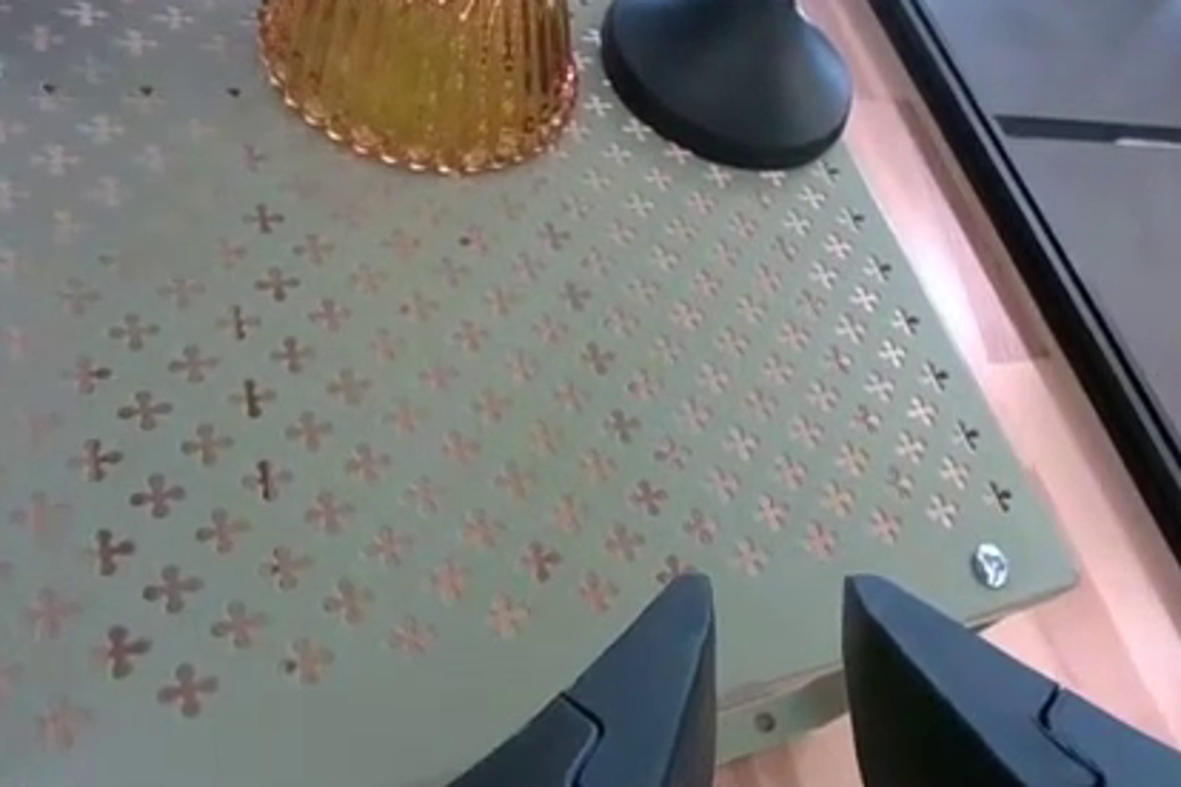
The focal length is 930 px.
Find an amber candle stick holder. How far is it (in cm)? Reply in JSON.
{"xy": [417, 47], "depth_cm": 18.4}
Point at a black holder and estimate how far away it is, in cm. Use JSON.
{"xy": [728, 75], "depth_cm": 22.5}
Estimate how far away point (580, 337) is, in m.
0.189
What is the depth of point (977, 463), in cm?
21.0
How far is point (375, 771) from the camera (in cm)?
13.9
